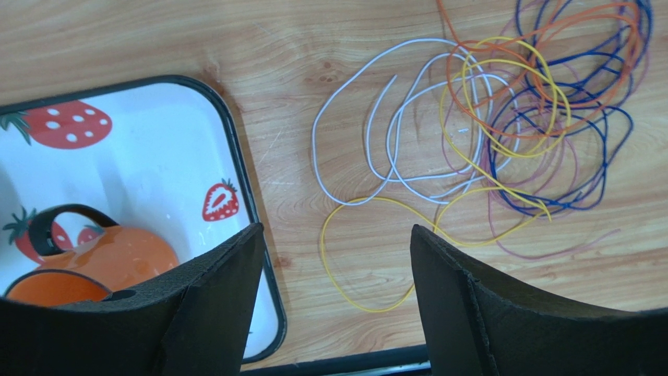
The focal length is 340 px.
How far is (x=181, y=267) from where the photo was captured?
0.313ft

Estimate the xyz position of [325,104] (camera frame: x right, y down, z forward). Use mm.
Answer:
(-10, -70, 273)

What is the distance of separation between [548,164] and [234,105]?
0.902ft

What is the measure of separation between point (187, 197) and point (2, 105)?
0.159 meters

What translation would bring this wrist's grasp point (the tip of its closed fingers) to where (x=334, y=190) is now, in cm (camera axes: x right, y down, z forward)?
(-0.3, -1.9, 14.9)

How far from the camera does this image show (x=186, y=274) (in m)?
0.089

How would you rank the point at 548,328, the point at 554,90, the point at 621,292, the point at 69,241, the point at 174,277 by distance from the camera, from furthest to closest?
the point at 621,292 → the point at 69,241 → the point at 554,90 → the point at 174,277 → the point at 548,328

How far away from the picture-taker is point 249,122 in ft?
0.918

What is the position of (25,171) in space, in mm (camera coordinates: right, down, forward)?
(-262, -17, 281)

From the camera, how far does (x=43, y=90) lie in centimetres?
26.7

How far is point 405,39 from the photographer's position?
266 millimetres

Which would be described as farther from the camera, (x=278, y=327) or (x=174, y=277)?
(x=278, y=327)

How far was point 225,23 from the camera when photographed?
258 mm

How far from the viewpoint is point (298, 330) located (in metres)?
0.337

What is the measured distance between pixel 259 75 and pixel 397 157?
0.433ft

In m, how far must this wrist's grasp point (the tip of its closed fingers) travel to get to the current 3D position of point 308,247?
0.169

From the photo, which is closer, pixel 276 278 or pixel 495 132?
pixel 495 132

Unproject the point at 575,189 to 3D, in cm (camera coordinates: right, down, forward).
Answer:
(21.5, -0.2, 30.5)

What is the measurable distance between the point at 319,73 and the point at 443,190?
0.146 m

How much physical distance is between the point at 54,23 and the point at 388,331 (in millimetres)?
387

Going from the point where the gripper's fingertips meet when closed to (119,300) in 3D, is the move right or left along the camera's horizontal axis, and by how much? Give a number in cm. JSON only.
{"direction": "left", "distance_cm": 4.3}

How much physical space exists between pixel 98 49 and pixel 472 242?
354 mm

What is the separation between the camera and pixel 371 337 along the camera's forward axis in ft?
1.124

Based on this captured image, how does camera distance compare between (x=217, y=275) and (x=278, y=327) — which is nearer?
(x=217, y=275)

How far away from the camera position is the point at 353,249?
315 millimetres

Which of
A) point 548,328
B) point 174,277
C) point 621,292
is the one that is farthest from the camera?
point 621,292

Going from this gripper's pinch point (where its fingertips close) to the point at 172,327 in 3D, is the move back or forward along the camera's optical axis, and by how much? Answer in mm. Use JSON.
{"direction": "back", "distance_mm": 82}
